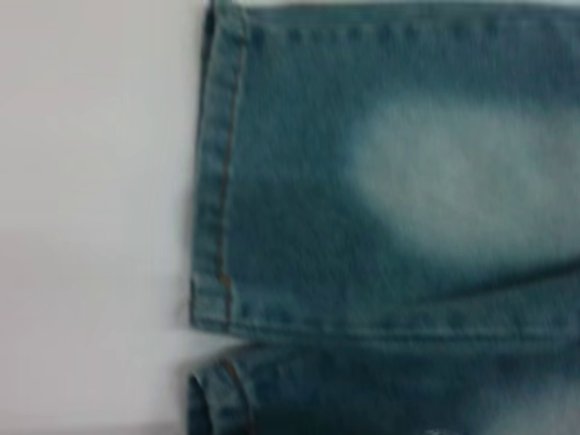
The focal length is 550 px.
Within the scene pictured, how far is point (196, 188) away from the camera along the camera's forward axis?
0.278 meters

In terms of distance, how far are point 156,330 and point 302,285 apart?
0.232 feet

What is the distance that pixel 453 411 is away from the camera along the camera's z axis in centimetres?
25.3

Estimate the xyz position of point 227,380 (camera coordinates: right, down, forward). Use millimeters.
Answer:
(-25, 70, 243)

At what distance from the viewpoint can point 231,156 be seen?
0.940ft

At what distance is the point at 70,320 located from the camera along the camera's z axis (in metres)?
0.250

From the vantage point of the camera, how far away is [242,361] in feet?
0.814

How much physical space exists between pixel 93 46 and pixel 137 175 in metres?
0.081

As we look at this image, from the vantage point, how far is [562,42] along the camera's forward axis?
0.320m

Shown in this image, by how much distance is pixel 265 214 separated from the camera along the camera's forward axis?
27.7 cm

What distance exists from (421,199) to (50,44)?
21.5cm

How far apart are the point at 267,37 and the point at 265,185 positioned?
0.090 m

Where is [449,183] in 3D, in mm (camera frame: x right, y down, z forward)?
(88, -20, 294)

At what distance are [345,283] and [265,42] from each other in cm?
14.3

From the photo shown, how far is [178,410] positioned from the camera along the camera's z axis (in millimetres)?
242

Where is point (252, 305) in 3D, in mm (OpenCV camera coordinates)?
(-14, 39, 251)

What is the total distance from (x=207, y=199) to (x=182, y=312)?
5.7cm

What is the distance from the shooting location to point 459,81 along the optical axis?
1.026 ft
